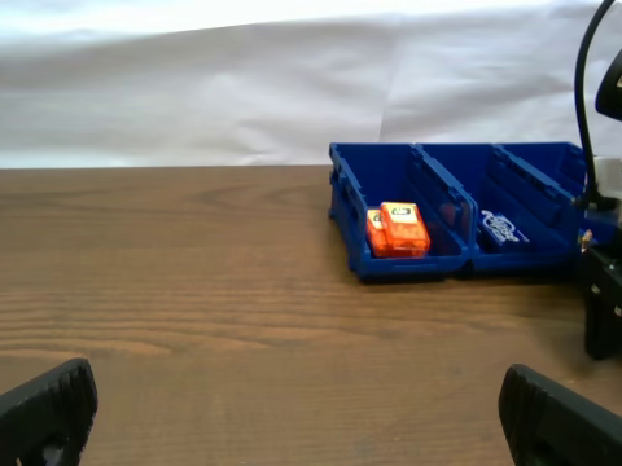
Input: How far does the dark wrapper @ (503, 229) lie from the point of view of this shot?
Output: 41.4 centimetres
Input: For this photo, is the point at (329, 377) or the point at (237, 96) closer to the camera?
Output: the point at (329, 377)
Input: Estimate the distance between the camera and the point at (147, 34).
Output: 49.6 centimetres
Input: How far from the dark wrapper @ (503, 229) is the point at (298, 304)?
Output: 21.3 centimetres
Input: Kindly provide the distance between the point at (237, 96) and the point at (329, 377).
Output: 39.0 centimetres
Input: So how far away from us is the point at (460, 423) in this picture?
Output: 27.7 centimetres
Input: Kindly provide the distance between the point at (411, 42) and the point at (147, 34).
Output: 32.8 centimetres
